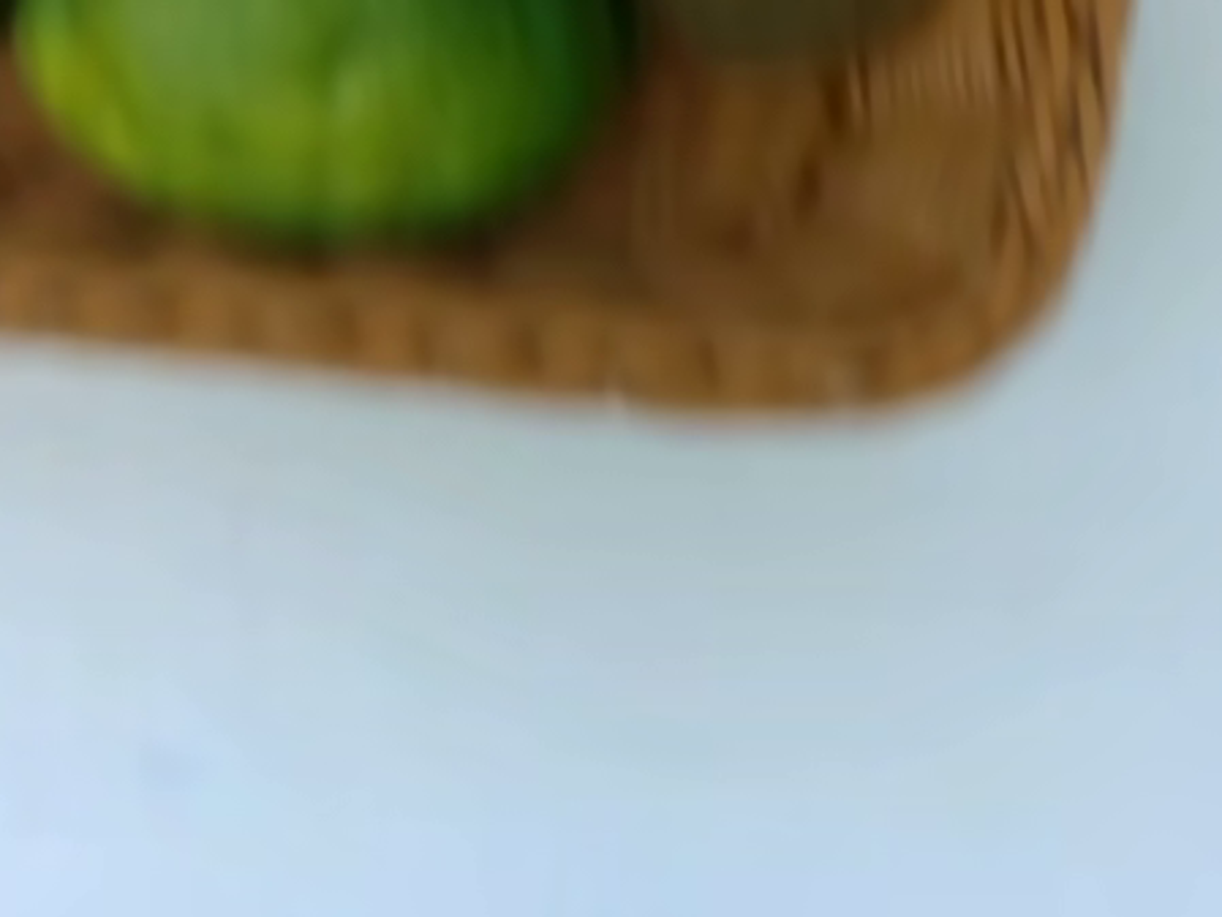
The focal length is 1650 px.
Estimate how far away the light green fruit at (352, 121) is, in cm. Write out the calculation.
Actual span: about 8.4 cm
Opposite edges: (47, 121), (591, 121)
Apparent span = 591 - 47 = 544 px
Depth = focal length * actual span / apparent span = 1650 * 8.4 / 544 = 25.5 cm
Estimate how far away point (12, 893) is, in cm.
31.9
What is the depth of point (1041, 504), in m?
0.328
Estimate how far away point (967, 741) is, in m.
0.332
